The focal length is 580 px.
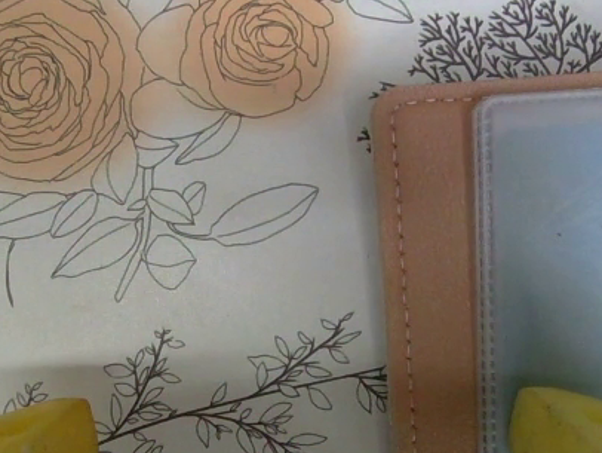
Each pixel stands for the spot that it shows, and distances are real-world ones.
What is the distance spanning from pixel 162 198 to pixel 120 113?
17 millimetres

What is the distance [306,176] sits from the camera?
0.103 meters

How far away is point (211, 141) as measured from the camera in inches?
4.08

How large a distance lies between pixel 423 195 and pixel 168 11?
2.22 inches

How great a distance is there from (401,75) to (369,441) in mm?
65

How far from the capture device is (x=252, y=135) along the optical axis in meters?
0.103

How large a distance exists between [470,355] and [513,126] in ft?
0.125

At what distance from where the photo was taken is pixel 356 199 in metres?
0.103

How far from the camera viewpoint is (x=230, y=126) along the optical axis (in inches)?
4.07

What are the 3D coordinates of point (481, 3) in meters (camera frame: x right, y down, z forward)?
(0.032, -0.039, 0.101)

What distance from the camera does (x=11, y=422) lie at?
82 mm

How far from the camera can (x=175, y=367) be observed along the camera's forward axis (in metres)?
0.105

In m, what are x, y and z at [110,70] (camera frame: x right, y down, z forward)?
(-0.035, -0.028, 0.104)

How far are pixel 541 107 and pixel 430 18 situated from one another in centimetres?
2.7

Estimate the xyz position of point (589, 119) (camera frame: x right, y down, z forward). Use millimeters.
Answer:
(44, -16, 89)

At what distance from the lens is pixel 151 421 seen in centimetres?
10.5

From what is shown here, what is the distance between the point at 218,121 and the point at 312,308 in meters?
0.037

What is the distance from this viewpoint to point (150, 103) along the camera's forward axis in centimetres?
10.4
